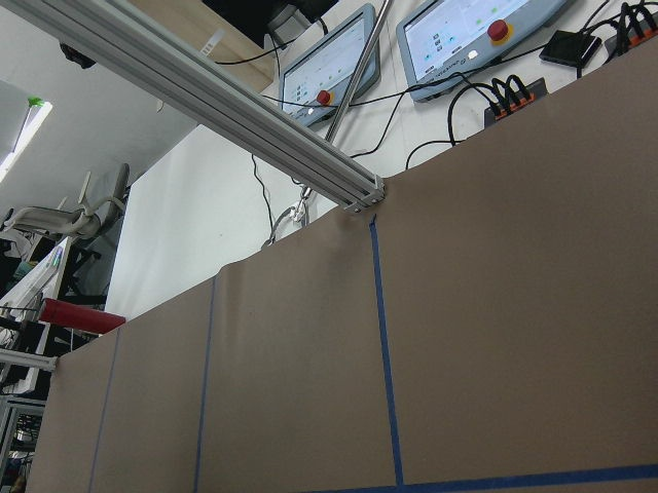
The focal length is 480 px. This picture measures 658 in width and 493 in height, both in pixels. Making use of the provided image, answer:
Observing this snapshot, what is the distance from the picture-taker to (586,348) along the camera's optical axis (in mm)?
437

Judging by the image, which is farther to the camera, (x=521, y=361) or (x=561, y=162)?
(x=561, y=162)

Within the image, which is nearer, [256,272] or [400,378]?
[400,378]

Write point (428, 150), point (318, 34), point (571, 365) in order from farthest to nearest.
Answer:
point (318, 34)
point (428, 150)
point (571, 365)

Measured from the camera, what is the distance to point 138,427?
0.949m

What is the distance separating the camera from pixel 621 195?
1.516 feet

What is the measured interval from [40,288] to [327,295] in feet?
6.434

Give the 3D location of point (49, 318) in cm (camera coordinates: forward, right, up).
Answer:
(127.5, -75.3, -19.9)

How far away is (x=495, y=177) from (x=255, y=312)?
448 millimetres

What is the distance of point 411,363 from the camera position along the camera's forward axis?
562 mm

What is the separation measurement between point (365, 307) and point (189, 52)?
1.225ft

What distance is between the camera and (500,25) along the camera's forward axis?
71.4 cm

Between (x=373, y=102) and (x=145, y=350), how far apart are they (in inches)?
28.31

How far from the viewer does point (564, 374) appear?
44.3 cm

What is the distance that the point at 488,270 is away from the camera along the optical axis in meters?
0.533

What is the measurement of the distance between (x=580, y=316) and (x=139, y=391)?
0.872 metres

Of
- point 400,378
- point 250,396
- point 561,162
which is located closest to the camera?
point 561,162

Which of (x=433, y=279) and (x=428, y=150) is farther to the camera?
(x=428, y=150)

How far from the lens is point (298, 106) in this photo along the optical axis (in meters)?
1.090

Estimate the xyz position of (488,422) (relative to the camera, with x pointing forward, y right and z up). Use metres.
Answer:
(0.476, 0.159, -0.178)

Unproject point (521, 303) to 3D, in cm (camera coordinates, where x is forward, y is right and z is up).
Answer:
(49.5, 19.9, -6.1)

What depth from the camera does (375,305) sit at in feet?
2.065

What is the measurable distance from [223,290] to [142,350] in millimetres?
300
